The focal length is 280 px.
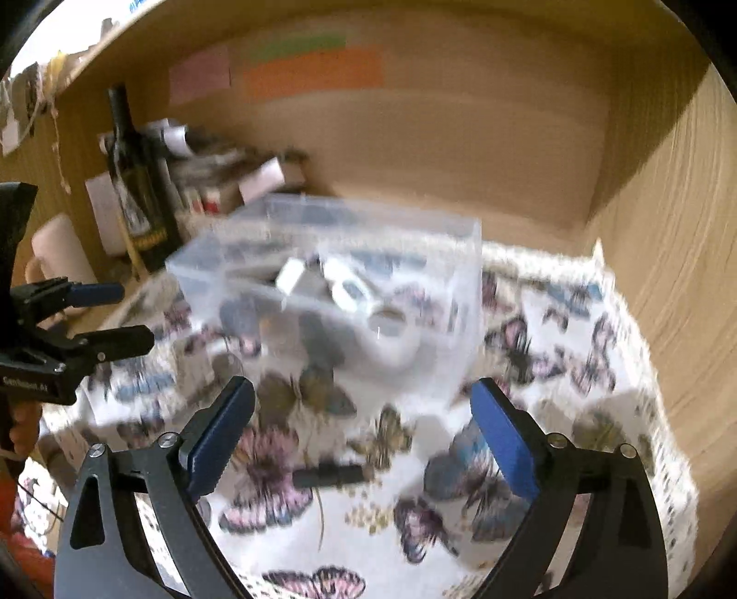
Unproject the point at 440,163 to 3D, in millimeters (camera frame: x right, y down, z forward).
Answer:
(106, -190, 337)

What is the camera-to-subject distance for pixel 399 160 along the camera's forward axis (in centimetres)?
34.9

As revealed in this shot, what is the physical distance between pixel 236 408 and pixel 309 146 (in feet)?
1.253

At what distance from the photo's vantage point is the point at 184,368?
0.698 ft

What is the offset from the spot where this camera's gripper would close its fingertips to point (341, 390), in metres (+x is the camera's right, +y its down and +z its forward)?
(-0.016, 0.025, 0.073)

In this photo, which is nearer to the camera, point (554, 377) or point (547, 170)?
point (554, 377)

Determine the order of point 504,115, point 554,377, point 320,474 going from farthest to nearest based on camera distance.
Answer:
point 504,115
point 554,377
point 320,474

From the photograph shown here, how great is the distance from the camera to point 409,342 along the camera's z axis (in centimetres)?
15.9

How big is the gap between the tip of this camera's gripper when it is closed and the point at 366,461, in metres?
0.071

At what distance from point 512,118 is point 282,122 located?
31.9 cm

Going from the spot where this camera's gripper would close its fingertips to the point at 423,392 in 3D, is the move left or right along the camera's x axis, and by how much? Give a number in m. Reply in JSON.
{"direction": "right", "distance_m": 0.042}

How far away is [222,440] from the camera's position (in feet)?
0.252

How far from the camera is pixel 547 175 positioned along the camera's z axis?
295 millimetres

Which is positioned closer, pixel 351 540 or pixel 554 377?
pixel 351 540

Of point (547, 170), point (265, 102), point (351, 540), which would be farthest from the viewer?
point (265, 102)

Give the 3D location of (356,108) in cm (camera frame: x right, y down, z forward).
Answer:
(-0.6, -26.1, 31.3)

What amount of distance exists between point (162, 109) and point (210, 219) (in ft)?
0.971

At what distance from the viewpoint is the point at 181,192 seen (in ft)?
1.041

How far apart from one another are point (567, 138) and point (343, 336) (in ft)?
1.229

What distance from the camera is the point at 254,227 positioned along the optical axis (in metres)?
0.323

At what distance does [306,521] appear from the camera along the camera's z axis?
0.131 meters

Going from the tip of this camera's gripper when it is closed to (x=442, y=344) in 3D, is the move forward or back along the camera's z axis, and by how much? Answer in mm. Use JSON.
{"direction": "forward", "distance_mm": 20}

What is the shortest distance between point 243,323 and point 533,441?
0.705 feet

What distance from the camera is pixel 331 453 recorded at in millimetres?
166

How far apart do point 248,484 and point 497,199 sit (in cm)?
42.1

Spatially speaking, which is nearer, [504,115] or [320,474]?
[320,474]

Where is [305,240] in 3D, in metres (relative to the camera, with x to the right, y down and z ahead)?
(-0.072, -0.085, 0.357)
